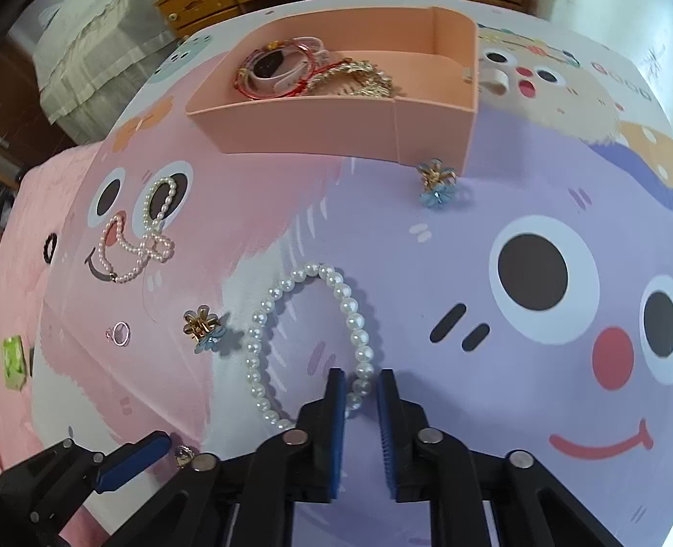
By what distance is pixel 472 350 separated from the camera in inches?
4.71

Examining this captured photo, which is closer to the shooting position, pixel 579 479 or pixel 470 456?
pixel 470 456

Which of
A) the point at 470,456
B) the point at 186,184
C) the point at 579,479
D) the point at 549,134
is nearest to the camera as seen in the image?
the point at 470,456

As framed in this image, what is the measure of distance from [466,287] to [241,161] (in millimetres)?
161

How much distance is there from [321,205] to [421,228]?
54 mm

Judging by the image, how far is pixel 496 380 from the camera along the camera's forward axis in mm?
113

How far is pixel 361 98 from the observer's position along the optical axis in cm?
11.8

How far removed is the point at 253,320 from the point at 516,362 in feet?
0.426

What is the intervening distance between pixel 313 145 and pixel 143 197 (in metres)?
0.156

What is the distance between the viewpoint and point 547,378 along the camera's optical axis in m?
0.106

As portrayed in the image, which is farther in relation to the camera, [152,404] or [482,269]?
[152,404]

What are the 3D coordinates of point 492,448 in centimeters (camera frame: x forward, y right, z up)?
(10.3, 7.0, -7.7)

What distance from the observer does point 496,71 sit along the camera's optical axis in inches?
5.13

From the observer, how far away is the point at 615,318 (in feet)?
0.339

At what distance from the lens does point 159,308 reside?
16.8cm

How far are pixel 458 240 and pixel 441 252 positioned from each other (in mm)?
11

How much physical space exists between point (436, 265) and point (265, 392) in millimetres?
104

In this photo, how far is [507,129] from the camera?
0.150 m

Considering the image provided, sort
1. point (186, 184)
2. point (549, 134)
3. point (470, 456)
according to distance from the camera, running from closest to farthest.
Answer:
point (470, 456), point (549, 134), point (186, 184)

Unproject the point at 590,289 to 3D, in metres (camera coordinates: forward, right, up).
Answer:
(0.112, 0.130, -0.004)

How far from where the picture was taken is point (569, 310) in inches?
4.42

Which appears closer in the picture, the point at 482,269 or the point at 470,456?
the point at 470,456

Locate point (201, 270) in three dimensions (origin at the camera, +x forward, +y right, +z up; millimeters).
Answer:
(167, -82, 3)
